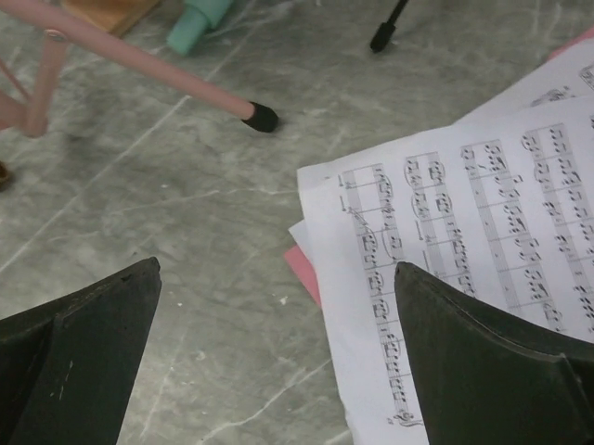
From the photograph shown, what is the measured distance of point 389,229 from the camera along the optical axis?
28.7cm

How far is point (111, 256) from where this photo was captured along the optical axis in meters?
0.320

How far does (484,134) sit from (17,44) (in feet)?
1.417

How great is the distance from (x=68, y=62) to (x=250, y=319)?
0.294 metres

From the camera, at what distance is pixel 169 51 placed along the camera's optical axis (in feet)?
1.158

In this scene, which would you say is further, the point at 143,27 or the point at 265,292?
the point at 143,27

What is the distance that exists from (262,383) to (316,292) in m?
0.074

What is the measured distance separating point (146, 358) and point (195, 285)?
0.213 ft

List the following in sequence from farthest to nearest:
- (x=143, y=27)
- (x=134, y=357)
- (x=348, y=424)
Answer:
(x=143, y=27)
(x=348, y=424)
(x=134, y=357)

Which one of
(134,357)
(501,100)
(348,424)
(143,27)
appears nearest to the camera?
(134,357)

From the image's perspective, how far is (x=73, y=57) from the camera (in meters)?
0.368

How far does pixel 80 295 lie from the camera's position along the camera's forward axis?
0.351 feet

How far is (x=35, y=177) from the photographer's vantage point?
0.347 meters

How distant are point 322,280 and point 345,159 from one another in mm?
92

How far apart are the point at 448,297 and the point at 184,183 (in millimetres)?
260

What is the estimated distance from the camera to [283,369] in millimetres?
282

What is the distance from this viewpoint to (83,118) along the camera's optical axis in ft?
1.155

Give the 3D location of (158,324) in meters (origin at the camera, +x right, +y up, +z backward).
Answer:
(-0.105, -0.077, -0.302)

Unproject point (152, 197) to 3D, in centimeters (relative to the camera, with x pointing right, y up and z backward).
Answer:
(-11.8, 2.0, -32.5)

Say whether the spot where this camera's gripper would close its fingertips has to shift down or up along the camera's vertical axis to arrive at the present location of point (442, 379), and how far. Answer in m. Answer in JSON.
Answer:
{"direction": "down", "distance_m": 0.022}

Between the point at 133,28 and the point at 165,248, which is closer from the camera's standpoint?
the point at 165,248

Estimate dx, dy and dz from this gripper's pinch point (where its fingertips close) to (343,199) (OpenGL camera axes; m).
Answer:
(0.042, 0.034, -0.142)

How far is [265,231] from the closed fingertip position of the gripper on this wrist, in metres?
0.157

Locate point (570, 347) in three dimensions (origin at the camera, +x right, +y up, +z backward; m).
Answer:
(0.049, -0.022, -0.073)

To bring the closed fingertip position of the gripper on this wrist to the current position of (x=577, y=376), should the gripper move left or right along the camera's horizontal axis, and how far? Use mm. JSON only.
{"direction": "right", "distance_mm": 46}

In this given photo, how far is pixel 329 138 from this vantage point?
12.33 inches
